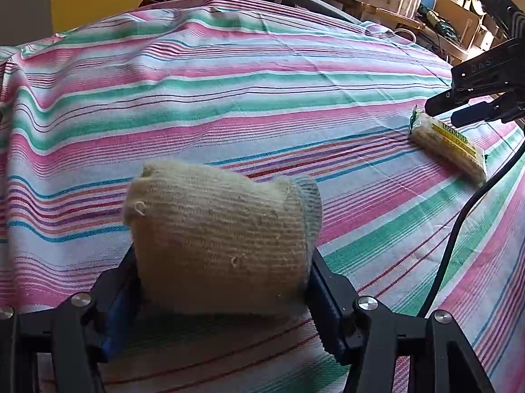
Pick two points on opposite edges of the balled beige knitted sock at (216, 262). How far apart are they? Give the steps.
Physical span ≈ 5.1 cm
Edge pixels: (210, 313), (228, 171)
Span in pixels = sqrt((228 - 210)^2 + (313 - 171)^2) = 143 px
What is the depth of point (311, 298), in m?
0.09
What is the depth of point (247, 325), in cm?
10.2
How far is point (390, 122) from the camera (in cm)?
24.0
